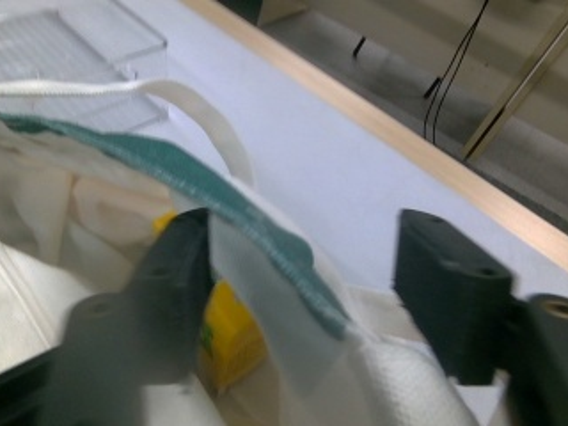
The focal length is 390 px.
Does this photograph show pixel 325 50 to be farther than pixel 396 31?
Yes

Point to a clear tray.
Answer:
(27, 45)

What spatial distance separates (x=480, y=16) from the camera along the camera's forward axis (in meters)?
1.297

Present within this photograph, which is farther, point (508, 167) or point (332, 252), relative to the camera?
point (508, 167)

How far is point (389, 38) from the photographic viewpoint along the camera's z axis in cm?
152.4

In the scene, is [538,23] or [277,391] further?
[538,23]

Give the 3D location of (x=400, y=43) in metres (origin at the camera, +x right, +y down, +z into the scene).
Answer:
(0.450, -0.659, 1.511)

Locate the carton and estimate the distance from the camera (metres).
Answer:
(228, 341), 0.182 metres

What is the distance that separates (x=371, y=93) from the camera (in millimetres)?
1814

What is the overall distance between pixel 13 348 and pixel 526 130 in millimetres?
2161

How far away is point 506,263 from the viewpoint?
0.341m

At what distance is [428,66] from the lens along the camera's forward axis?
4.902 ft

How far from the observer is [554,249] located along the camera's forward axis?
1.282ft

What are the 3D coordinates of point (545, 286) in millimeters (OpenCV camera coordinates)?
(221, 62, 332)

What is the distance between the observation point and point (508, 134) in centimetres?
180.1

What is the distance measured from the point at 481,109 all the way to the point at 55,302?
6.852ft

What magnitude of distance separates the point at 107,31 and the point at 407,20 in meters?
1.336

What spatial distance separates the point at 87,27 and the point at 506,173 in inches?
65.30

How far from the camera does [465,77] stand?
4.729 ft
